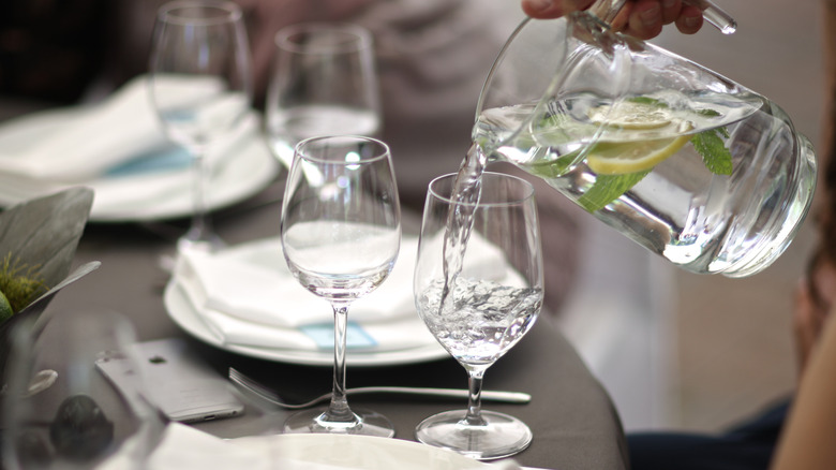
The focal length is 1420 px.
- range to the lemon slice at pixel (632, 155): 0.881 meters
- distance between the lemon slice at pixel (632, 155) and the cloth napkin at pixel (293, 310): 0.296 meters
- true width of the wine glass at pixel (341, 248): 0.075 meters
- larger in reality the lemon slice at pixel (632, 155) or the silver fork at pixel (407, 391): The silver fork
- real length of the cloth napkin at pixel (293, 310): 0.242 meters
- the wine glass at pixel (341, 248) length estimate: 0.191 meters
